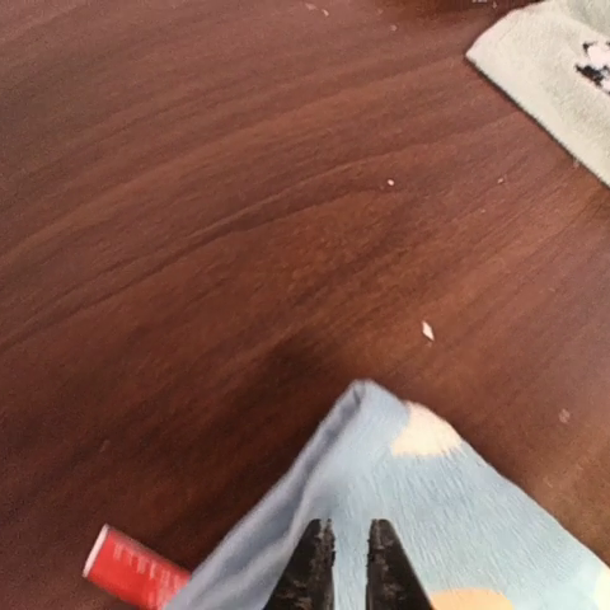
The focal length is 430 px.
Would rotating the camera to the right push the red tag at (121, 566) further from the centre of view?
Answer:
yes
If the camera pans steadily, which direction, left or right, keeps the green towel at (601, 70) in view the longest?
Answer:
right
